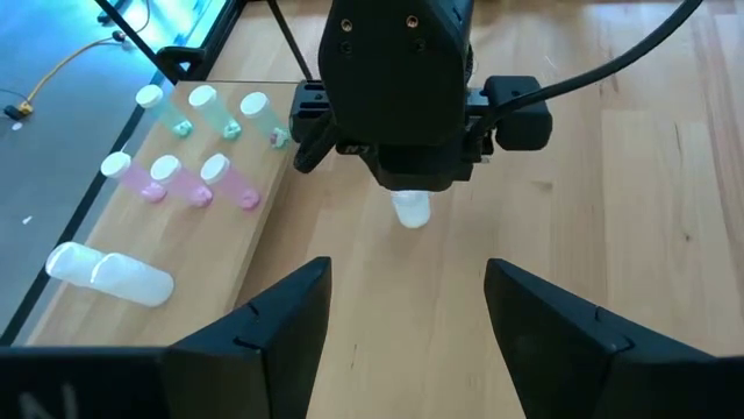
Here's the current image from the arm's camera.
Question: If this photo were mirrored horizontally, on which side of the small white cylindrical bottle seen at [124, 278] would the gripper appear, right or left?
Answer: left

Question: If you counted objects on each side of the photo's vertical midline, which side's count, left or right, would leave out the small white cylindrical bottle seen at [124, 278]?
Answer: right

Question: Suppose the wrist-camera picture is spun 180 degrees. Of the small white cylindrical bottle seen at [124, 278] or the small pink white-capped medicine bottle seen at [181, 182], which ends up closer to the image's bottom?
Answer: the small pink white-capped medicine bottle

